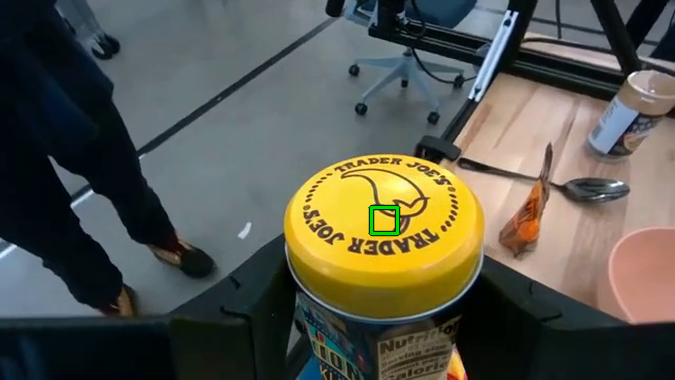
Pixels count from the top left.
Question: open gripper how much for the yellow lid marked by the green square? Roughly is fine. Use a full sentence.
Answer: The real-world width of the yellow lid marked by the green square is close to 4 cm.

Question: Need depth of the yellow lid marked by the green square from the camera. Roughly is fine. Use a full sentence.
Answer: From the viewpoint of this photo, the yellow lid marked by the green square is 8 cm away.

